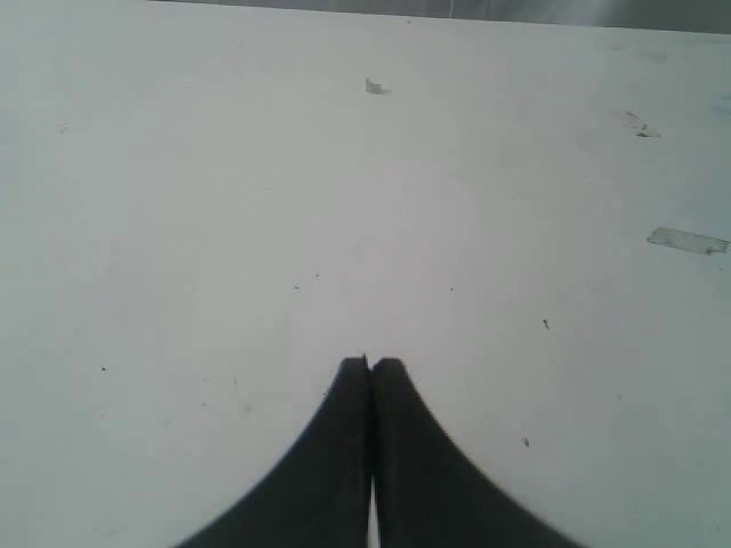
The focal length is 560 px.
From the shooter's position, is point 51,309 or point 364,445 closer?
point 364,445

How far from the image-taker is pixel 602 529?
241 millimetres

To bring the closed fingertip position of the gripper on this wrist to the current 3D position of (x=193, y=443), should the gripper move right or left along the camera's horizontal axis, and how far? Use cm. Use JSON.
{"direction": "left", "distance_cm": 8.0}

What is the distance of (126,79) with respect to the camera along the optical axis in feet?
1.770

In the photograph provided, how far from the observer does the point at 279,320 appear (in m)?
0.319

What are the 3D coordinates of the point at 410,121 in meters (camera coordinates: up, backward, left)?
(0.113, -0.500, -0.042)

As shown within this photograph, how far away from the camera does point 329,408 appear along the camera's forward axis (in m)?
0.094

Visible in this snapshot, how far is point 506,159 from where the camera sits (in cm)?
45.6

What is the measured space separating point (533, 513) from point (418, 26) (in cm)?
57.4

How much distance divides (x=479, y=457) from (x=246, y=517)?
0.220m

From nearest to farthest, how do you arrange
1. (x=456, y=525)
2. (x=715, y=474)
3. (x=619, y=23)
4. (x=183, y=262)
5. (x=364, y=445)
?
(x=456, y=525), (x=364, y=445), (x=715, y=474), (x=183, y=262), (x=619, y=23)

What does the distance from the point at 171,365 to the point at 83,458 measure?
0.057m

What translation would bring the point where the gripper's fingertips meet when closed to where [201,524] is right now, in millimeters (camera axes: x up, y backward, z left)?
(-83, -117, 69)

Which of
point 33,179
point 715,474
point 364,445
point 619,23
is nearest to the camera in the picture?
point 364,445

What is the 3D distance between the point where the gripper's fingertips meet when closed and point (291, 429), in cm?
16.3

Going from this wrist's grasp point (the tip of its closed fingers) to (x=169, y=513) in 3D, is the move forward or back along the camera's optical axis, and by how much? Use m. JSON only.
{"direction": "forward", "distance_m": 0.119}

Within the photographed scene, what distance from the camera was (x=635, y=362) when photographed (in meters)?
0.307

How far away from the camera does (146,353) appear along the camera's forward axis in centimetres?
29.9

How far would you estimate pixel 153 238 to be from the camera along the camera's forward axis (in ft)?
1.209

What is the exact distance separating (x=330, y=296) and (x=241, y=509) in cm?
26.7

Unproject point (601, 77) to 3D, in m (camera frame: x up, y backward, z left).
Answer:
(0.177, -0.584, -0.245)

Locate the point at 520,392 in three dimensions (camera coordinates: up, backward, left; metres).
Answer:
(-0.074, -0.290, -0.080)

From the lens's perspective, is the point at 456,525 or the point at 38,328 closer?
the point at 456,525

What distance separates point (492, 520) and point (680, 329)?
31.1 cm

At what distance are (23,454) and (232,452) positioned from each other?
0.093 meters

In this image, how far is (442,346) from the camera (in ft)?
1.015

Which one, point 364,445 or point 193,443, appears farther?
point 193,443
